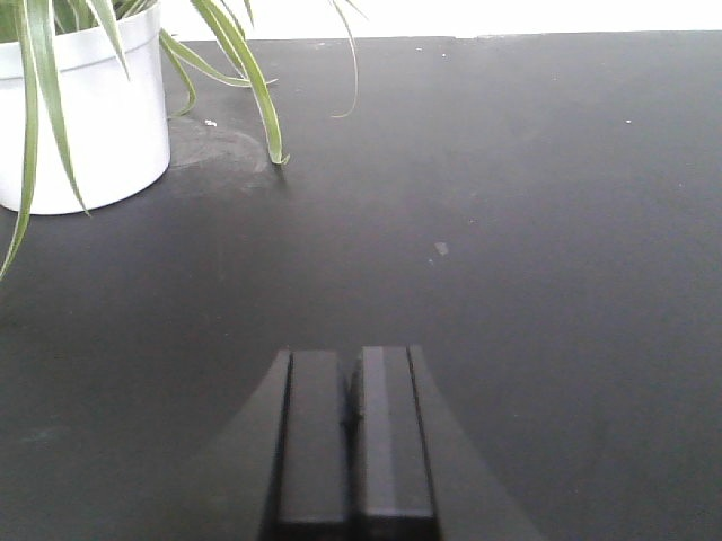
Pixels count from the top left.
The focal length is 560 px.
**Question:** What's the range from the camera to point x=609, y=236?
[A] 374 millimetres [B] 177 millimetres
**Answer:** A

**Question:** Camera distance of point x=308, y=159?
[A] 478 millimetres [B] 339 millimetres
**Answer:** A

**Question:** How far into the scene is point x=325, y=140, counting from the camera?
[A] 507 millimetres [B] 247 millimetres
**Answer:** A

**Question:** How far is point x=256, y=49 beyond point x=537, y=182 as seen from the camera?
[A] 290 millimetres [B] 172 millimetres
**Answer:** A

